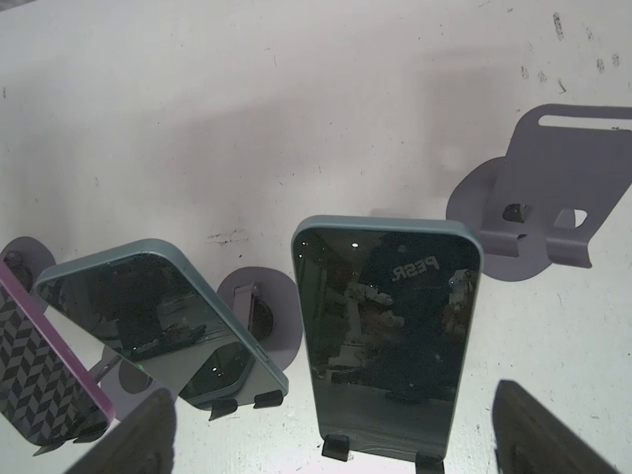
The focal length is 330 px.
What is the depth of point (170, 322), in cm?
16.7
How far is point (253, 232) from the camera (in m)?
0.293
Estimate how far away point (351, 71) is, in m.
0.296
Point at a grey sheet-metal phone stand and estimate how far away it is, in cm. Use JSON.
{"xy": [567, 167], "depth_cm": 16.1}
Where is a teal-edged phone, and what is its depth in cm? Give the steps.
Location: (387, 276)
Opposite edges: (305, 337), (466, 344)
Size in pixels = √((466 − 305)² + (344 − 337)²) = 161 px
Real size ≈ 6.8 cm
Distance from the camera = focal length × real size / size in pixels = 330 × 6.8 / 161 = 13.9 cm
